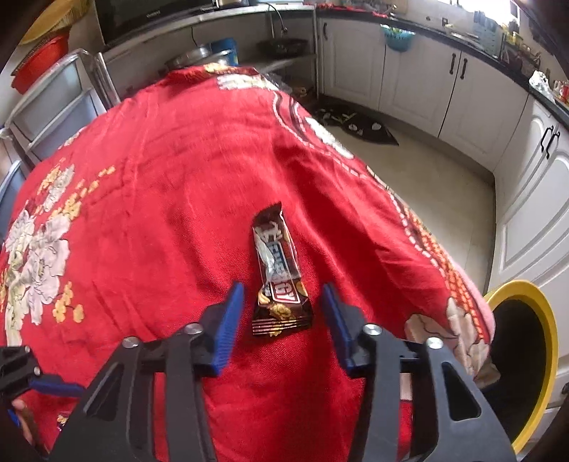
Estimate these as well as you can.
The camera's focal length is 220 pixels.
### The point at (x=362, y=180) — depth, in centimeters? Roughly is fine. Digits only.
17

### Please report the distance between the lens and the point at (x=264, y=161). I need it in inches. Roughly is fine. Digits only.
7

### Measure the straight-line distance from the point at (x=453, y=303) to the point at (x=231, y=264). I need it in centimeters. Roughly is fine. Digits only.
14

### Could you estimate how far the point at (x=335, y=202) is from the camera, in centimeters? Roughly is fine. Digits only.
15

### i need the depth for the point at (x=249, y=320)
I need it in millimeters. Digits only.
113

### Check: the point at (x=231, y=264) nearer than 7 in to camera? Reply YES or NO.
YES

